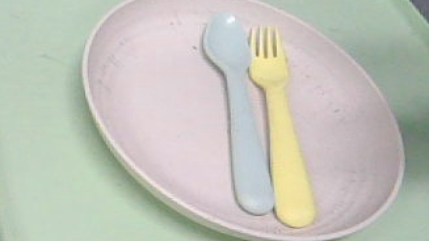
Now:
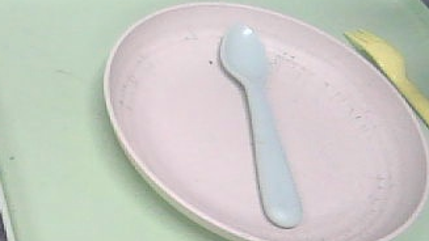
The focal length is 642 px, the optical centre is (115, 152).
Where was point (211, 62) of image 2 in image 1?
[194, 47]
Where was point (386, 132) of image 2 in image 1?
[368, 128]
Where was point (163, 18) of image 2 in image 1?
[150, 6]
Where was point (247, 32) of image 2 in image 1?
[231, 20]
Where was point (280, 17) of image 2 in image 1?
[267, 9]
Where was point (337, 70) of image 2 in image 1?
[322, 64]
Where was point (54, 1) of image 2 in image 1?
out of view
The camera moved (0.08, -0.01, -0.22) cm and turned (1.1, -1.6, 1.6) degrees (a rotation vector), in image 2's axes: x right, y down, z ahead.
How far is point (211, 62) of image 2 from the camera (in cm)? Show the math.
In image 1: (194, 47)
Lens distortion: small
Without the rotation = (194, 47) rotated by (-1.1, 1.6, -1.6) degrees = (209, 57)
Shift in y = 57 - 62 = -5 px, too small to triangulate
Depth by eye: about 43.9 cm
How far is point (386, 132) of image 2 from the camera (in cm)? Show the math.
In image 1: (368, 128)
Lens distortion: small
Without the rotation = (368, 128) rotated by (-1.1, 1.6, -1.6) degrees = (388, 133)
Shift in x = 388 - 386 = 2 px, too small to triangulate
Depth by eye: about 41.3 cm
